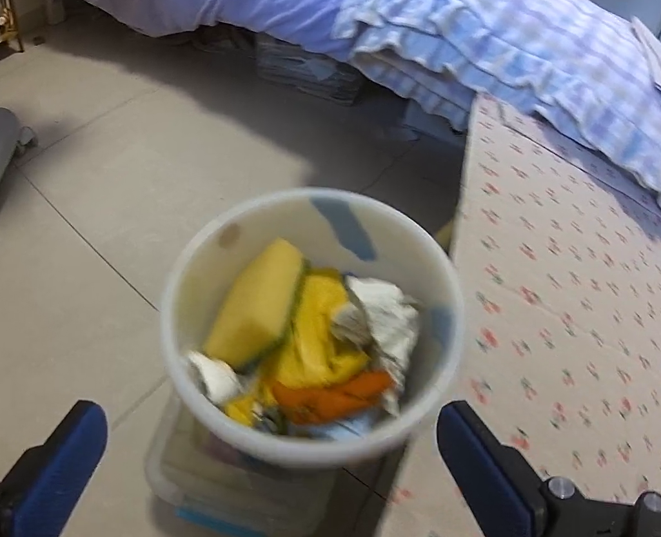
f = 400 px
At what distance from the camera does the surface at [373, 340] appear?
24.5 cm.
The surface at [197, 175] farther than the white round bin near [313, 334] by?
43.7 cm.
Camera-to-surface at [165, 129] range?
76.9 cm.
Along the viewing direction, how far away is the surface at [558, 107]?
41.0 cm.
